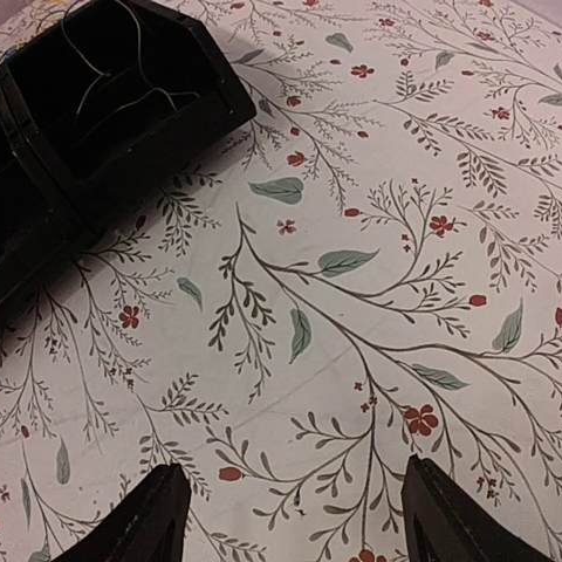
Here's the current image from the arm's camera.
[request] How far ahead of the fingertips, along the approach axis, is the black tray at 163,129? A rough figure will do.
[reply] Roughly 16 centimeters ahead of the tips.
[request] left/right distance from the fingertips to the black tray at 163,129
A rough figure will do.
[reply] I'd say 7 centimeters to the left.
